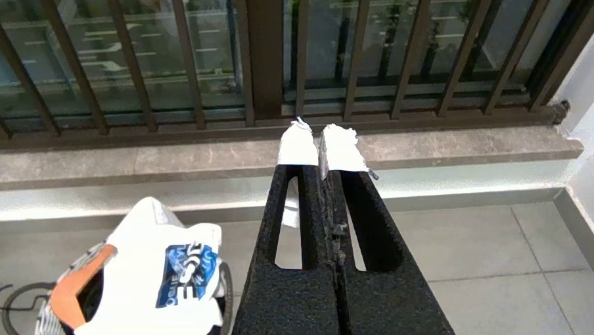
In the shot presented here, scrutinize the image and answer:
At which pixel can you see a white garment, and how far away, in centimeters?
[154, 299], 81.4 centimeters

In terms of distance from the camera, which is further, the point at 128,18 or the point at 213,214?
the point at 213,214

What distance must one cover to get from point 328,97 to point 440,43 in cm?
30.1

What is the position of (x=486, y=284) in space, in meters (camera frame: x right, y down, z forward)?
(0.535, 0.329, 1.221)

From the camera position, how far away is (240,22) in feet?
2.92

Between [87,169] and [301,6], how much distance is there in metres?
0.70

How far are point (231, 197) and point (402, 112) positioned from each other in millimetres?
545

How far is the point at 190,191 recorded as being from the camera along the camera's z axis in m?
1.23

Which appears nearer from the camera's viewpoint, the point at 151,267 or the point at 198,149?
the point at 151,267

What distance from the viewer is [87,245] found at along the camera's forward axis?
126.8 centimetres

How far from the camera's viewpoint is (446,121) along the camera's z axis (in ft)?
3.78

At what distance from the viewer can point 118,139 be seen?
1.11 meters

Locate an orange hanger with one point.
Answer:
(79,284)

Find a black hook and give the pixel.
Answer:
(31,307)

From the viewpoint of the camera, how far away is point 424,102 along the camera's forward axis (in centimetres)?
114.4

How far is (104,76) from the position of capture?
1.00 m

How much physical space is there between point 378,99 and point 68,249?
1016 mm

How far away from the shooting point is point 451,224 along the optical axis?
133.6cm

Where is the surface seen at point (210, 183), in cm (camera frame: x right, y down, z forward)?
(-24.6, 4.4, 120.3)
